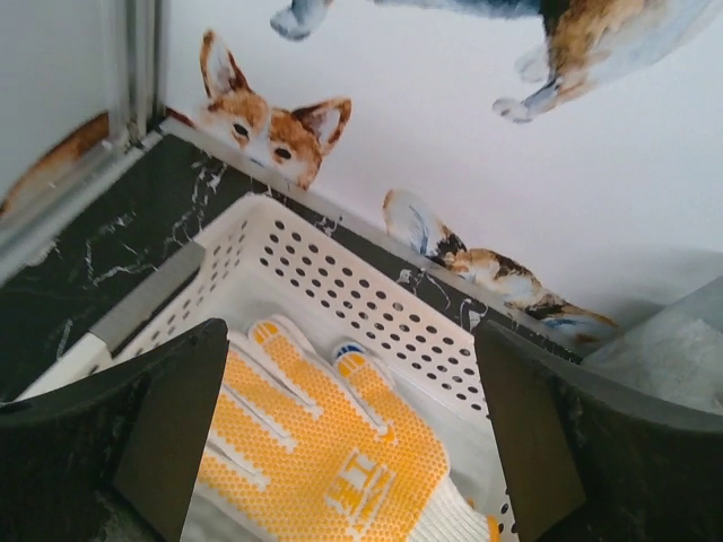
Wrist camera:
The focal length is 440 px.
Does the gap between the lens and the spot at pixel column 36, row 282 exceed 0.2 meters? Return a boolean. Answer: true
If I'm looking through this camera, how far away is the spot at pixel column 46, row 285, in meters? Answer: Along the camera's viewing axis, the spot at pixel column 46, row 285 is 0.308 meters out.
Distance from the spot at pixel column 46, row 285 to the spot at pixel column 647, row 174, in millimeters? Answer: Between the spot at pixel column 647, row 174 and the spot at pixel column 46, row 285, the distance is 459 millimeters.
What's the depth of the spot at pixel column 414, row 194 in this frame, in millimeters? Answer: Seen from the camera, the spot at pixel column 414, row 194 lies at a depth of 435 millimeters.
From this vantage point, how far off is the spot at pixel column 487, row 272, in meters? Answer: From where the picture was taken, the spot at pixel column 487, row 272 is about 0.479 meters away.
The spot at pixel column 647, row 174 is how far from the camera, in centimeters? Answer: The z-distance from the camera to the spot at pixel column 647, row 174 is 34.7 centimeters.
